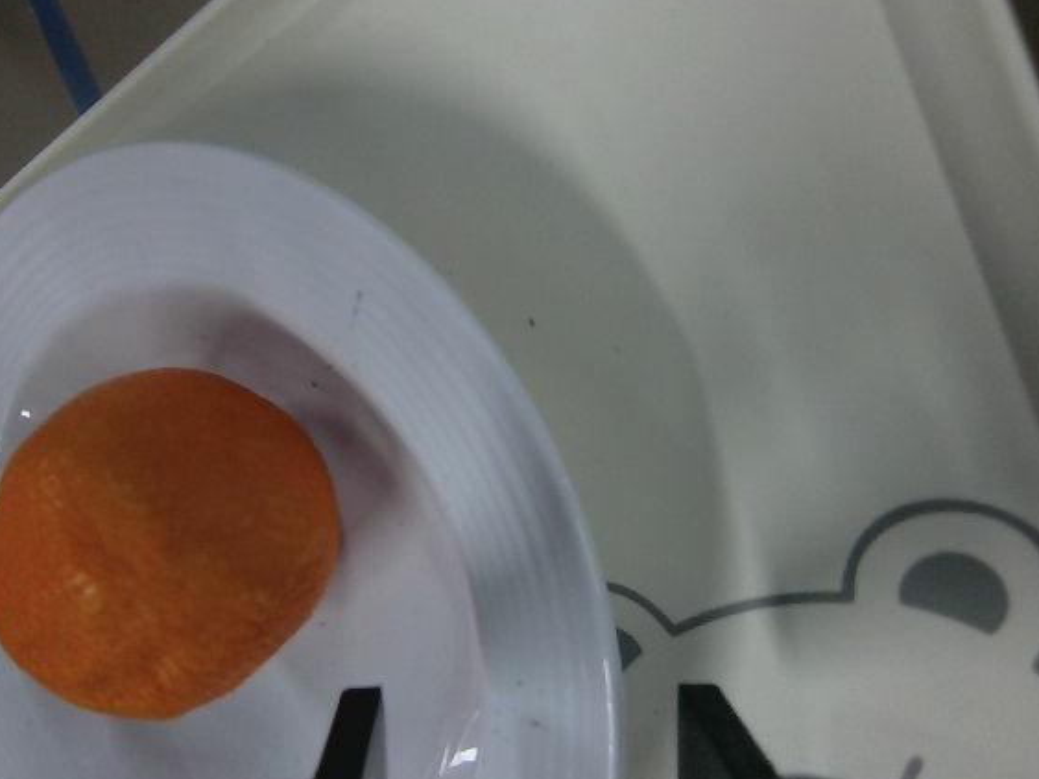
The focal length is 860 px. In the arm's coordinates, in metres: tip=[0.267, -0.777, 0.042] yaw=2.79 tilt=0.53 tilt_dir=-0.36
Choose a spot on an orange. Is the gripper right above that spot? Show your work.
Orange: at (159, 541)
Going straight down, the gripper lands at: (559, 703)
Gap right in the picture ≈ -0.067 m
Gap up in the picture ≈ 0.035 m
Picture right, in the arm's axes = (cos(yaw), sin(yaw)) = (cos(2.79), sin(2.79)) = (-0.939, 0.344)
Picture up, in the arm's axes = (-sin(yaw), cos(yaw)) = (-0.344, -0.939)
Move = gap right × picture right + gap up × picture up = -0.067 × (-0.939, 0.344) + 0.035 × (-0.344, -0.939) = (0.051, -0.056) m
Goal = tip + move = (0.267, -0.777) + (0.051, -0.056) = (0.318, -0.833) m
Length of the move = √(0.051² + (-0.056)²) = 0.076 m
Lined up (within 0.02 m)? 0.076 ≥ 0.02, so no
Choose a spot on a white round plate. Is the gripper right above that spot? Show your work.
White round plate: at (159, 255)
Going straight down, the gripper lands at: (559, 703)
Gap right in the picture ≈ -0.089 m
Gap up in the picture ≈ 0.093 m
Picture right, in the arm's axes = (cos(yaw), sin(yaw)) = (cos(2.79), sin(2.79)) = (-0.939, 0.344)
Picture up, in the arm's axes = (-sin(yaw), cos(yaw)) = (-0.344, -0.939)
Move = gap right × picture right + gap up × picture up = -0.089 × (-0.939, 0.344) + 0.093 × (-0.344, -0.939) = (0.052, -0.118) m
Goal = tip + move = (0.267, -0.777) + (0.052, -0.118) = (0.319, -0.895) m
Length of the move = √(0.052² + (-0.118)²) = 0.129 m
Lined up (within 0.02 m)? 0.129 ≥ 0.02, so no
